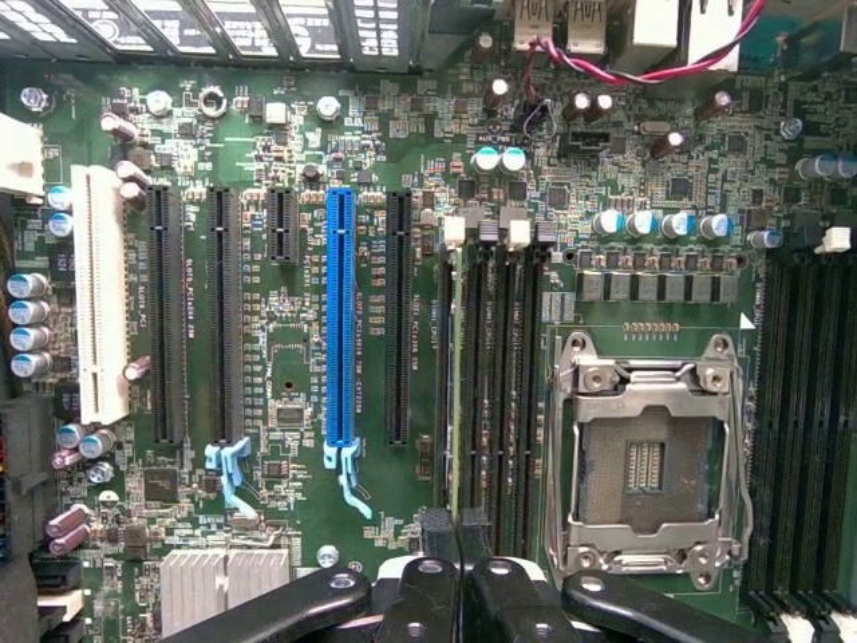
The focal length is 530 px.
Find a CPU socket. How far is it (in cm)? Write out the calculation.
Position in the image: (644, 454)
Edges: (647, 572), (649, 359)
Apparent span = √((649 - 647)² + (572 - 359)²) = 213 px
True span ≈ 8.4 cm
Distance from the camera = focal length × true span / apparent span = 530 × 8.4 / 213 = 20.9 cm
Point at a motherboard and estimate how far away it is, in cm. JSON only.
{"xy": [326, 307], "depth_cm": 19.3}
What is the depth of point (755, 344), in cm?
20.4
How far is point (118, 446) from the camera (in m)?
0.193
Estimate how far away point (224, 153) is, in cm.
18.6
